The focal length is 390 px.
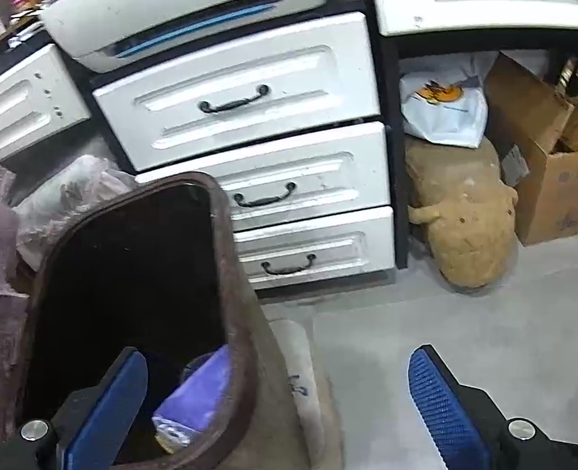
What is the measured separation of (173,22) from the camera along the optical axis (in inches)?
17.92

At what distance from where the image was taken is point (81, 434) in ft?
0.222

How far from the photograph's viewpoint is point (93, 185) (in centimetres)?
62.4

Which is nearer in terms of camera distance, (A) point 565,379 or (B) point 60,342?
(B) point 60,342

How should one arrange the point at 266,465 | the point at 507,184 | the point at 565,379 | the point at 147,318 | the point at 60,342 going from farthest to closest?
1. the point at 507,184
2. the point at 565,379
3. the point at 147,318
4. the point at 60,342
5. the point at 266,465

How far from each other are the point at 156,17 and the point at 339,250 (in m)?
0.542

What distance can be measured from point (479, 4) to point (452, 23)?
0.181ft

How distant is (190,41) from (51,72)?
9.25 inches

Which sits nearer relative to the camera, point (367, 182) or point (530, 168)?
point (367, 182)

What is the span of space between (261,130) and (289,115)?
0.053 m

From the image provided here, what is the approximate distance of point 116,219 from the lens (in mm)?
397

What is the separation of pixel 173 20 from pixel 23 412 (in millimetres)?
492

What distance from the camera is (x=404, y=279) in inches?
33.95

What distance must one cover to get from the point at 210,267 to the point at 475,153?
61.2cm

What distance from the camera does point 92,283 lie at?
0.403 metres

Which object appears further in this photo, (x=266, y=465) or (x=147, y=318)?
(x=147, y=318)

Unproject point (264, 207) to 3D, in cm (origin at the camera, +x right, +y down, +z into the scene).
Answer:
(-4.4, -5.0, 69.8)

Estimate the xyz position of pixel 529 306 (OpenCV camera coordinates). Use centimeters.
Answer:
(53.4, 15.1, 72.5)

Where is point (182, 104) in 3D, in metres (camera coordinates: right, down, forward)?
(-0.165, -0.204, 0.562)

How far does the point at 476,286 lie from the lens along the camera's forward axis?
75.1 centimetres

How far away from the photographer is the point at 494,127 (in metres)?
0.813

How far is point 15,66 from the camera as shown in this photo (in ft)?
1.566

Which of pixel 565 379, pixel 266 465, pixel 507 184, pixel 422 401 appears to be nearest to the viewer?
pixel 422 401
